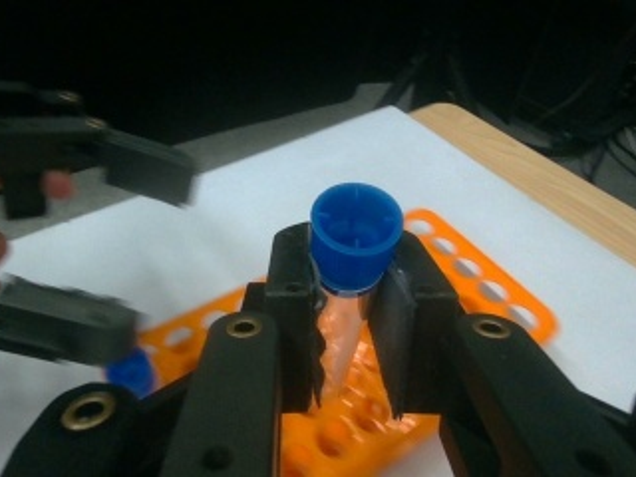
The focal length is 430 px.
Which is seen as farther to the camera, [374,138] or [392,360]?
[374,138]

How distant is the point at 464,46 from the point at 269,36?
673 mm

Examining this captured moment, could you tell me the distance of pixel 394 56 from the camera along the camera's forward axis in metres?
1.446

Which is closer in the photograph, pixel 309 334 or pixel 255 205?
pixel 309 334

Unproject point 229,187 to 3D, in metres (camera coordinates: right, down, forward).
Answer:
(-0.086, -0.049, 0.413)

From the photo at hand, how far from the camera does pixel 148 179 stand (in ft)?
0.626

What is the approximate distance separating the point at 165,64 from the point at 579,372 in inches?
37.96

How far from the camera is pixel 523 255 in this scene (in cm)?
36.2

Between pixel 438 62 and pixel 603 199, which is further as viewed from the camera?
pixel 438 62

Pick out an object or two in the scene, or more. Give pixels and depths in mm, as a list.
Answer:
- blue cap [356,233]: 85 mm

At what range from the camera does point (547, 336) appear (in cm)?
25.6

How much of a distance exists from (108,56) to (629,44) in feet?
4.335

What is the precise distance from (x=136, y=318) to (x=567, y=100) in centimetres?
151.2

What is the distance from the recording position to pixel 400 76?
4.768 feet

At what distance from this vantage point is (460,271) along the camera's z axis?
0.287 metres

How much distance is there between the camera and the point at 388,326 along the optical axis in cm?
8.4

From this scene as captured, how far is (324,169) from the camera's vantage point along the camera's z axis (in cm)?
43.4

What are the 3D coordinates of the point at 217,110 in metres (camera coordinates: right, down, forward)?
(-0.261, -0.332, 1.108)
